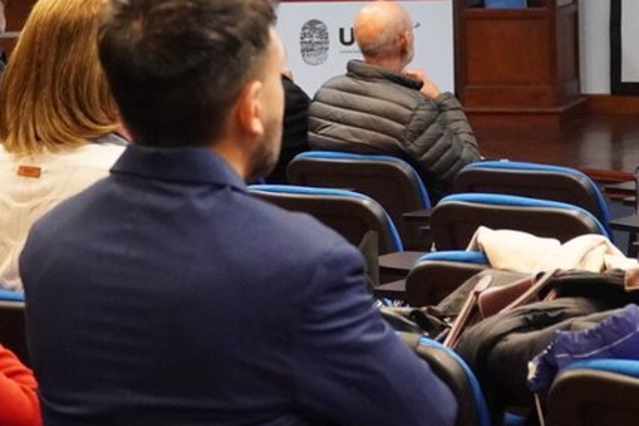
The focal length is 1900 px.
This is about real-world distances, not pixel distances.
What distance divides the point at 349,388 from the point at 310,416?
8 cm

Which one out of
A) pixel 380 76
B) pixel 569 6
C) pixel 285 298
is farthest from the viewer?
pixel 569 6

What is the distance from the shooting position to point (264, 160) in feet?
7.42

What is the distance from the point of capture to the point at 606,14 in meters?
11.2

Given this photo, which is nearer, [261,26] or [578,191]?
[261,26]

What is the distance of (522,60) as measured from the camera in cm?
1069

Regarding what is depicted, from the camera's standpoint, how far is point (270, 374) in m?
2.11

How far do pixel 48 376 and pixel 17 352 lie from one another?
101 centimetres

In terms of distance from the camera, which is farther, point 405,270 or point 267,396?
point 405,270

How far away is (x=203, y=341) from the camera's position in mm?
2111

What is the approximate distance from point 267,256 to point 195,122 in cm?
20

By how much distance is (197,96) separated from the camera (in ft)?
7.14

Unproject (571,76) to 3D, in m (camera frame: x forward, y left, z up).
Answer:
(10.97, -1.46, 0.79)

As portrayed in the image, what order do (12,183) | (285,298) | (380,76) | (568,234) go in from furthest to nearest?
(380,76) > (568,234) > (12,183) > (285,298)

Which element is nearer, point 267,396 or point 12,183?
point 267,396

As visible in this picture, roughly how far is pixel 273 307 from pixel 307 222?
115mm

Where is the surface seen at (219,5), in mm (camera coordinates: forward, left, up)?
(2162, 114, 236)

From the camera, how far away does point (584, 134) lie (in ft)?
33.6

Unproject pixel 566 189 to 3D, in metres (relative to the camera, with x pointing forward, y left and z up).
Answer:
(5.32, -0.69, 0.06)

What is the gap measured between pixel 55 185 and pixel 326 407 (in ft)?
5.27

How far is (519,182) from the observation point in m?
5.48

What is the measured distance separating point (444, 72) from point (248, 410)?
8535 mm

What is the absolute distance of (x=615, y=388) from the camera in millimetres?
2703
